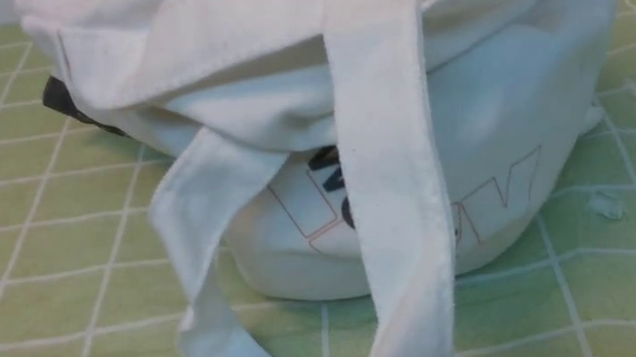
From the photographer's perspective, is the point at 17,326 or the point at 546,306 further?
the point at 17,326

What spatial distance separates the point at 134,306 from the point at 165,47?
0.154 metres

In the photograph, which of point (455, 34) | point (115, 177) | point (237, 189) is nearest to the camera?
point (455, 34)

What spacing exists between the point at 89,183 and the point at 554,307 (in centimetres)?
26.7

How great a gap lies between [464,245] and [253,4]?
3.90 inches

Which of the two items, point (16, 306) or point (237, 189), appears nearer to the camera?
point (237, 189)

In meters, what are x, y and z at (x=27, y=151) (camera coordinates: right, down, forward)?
(-0.168, -0.015, 0.495)

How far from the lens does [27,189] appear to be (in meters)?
0.461

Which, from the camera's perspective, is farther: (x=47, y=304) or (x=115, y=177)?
(x=115, y=177)

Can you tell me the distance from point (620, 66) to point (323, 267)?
0.252m

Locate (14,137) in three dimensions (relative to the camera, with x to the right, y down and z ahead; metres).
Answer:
(-0.180, -0.024, 0.511)

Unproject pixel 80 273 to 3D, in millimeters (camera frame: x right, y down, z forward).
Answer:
(-112, 45, 395)

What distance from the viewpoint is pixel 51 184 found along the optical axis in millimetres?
463

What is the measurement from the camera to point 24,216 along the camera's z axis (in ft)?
1.447

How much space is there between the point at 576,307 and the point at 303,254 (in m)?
0.114

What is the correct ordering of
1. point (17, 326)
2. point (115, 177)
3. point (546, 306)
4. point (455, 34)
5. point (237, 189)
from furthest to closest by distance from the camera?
point (115, 177)
point (17, 326)
point (546, 306)
point (237, 189)
point (455, 34)

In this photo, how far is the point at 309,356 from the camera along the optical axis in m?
0.320

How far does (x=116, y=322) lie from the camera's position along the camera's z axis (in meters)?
0.362

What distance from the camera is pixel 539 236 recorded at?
0.345m

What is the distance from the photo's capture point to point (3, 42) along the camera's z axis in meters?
0.626

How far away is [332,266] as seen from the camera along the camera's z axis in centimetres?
28.8

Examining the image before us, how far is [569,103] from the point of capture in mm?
265

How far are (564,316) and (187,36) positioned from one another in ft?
0.575
